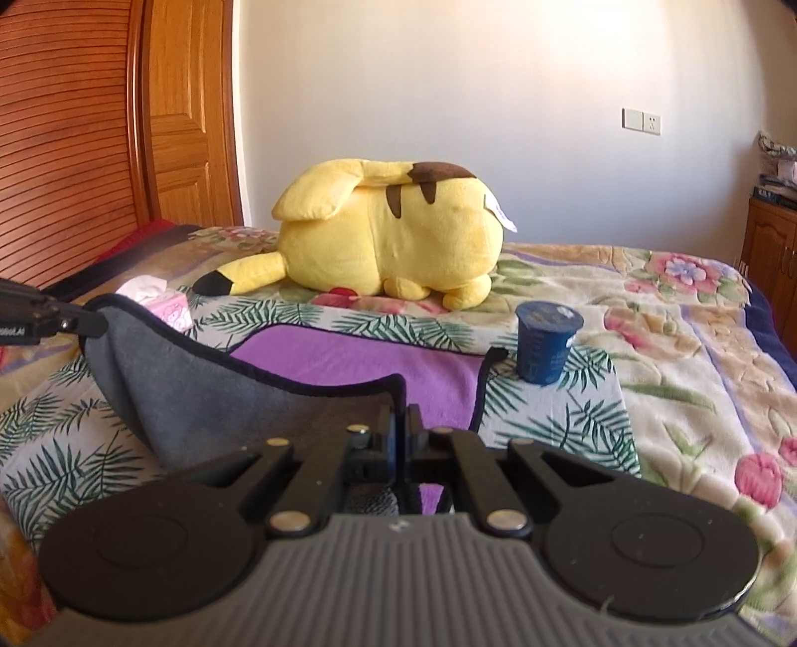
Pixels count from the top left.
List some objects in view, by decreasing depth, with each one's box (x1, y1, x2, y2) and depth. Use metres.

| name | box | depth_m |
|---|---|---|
| wooden door | [144, 0, 242, 226] | 1.390 |
| white wall socket | [623, 108, 644, 132] | 1.056 |
| white wall socket | [643, 113, 662, 135] | 1.027 |
| yellow plush toy | [193, 159, 516, 310] | 0.538 |
| pink tissue pack | [117, 275, 193, 332] | 0.414 |
| blue plastic cup | [516, 301, 584, 386] | 0.311 |

